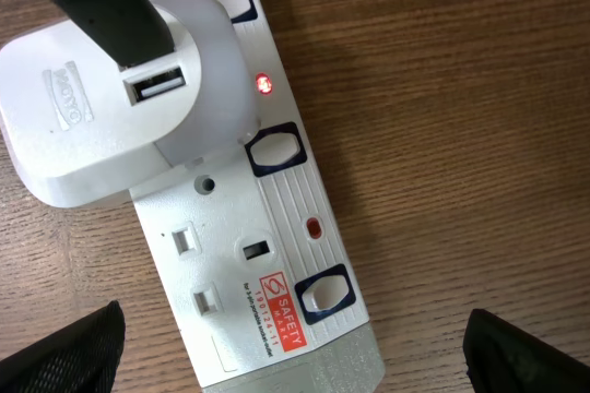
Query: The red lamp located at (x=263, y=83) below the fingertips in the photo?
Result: Nope
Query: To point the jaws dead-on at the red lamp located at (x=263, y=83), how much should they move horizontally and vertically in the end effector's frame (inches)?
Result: Left by 0.4 in, up by 2.2 in
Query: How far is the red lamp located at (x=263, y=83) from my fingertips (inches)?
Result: Approx. 3.0 in
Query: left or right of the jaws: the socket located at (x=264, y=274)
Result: Left
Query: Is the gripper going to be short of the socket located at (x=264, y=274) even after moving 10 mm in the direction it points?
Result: Yep
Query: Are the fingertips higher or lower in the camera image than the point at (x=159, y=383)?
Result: Higher
